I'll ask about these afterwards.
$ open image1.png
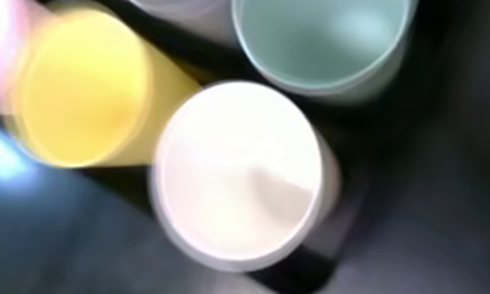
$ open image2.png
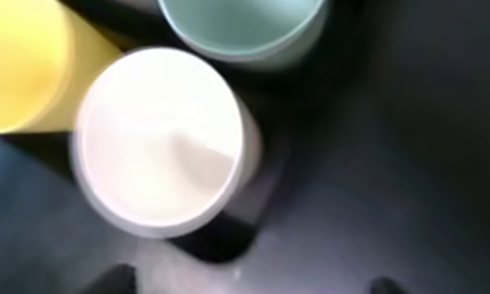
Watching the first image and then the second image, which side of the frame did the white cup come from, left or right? right
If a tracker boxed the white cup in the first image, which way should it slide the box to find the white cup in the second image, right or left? left
